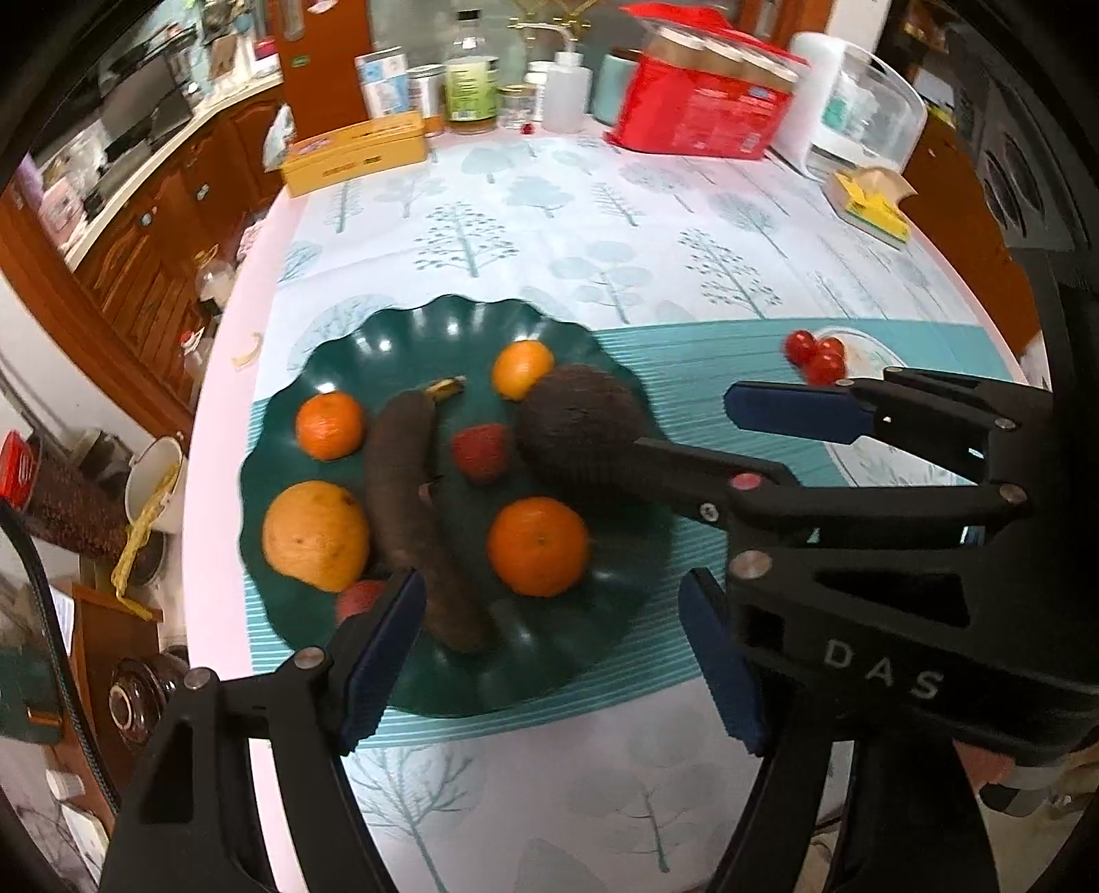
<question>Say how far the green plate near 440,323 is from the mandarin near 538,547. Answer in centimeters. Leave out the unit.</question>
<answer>16</answer>
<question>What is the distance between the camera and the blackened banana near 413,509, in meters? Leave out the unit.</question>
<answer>0.18</answer>
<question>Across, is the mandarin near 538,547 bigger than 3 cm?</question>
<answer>yes</answer>
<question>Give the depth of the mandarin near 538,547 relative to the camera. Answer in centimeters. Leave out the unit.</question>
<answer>18</answer>
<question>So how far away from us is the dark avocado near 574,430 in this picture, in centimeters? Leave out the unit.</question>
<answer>19</answer>
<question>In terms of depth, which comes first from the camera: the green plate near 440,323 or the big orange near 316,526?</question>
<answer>big orange</answer>
